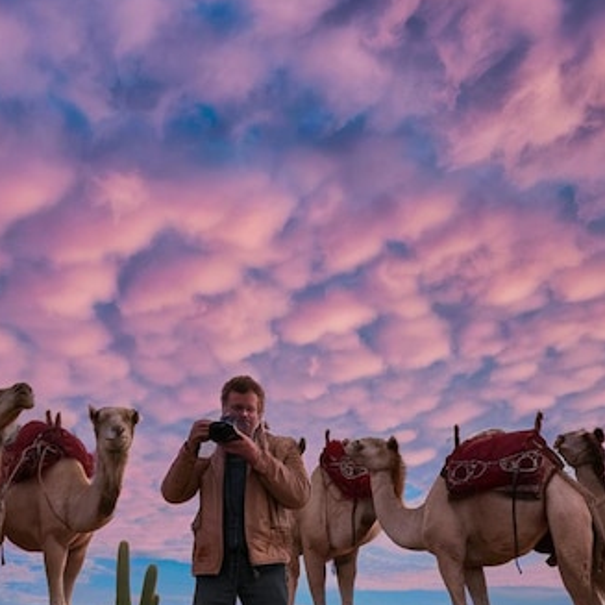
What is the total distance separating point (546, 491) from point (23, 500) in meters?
6.31

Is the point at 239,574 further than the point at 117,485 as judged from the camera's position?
No

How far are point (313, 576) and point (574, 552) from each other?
3630 millimetres

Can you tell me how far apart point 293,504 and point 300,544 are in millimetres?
7927

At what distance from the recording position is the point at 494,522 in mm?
11400

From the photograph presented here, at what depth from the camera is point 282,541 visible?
599cm

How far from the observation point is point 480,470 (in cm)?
1149

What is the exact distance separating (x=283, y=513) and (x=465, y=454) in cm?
614

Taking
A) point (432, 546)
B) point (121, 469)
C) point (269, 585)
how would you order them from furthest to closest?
point (432, 546) > point (121, 469) > point (269, 585)

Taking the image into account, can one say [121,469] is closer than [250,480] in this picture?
No

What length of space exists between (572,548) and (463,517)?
51.1 inches

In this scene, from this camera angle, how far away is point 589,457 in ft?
46.9

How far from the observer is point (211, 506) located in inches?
232

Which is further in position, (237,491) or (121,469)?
(121,469)

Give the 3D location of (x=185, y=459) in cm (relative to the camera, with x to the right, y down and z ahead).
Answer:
(-73, 99, 585)

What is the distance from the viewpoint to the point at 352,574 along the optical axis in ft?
43.1

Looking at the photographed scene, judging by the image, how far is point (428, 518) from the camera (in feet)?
38.5

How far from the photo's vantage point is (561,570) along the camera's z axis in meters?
11.3

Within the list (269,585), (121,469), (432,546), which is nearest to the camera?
(269,585)

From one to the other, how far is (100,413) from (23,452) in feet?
8.92

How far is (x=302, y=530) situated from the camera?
13.0 meters

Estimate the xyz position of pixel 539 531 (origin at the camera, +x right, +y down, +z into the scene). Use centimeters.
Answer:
(278, 273, 1134)

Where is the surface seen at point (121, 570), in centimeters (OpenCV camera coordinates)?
(-253, 377, 1304)
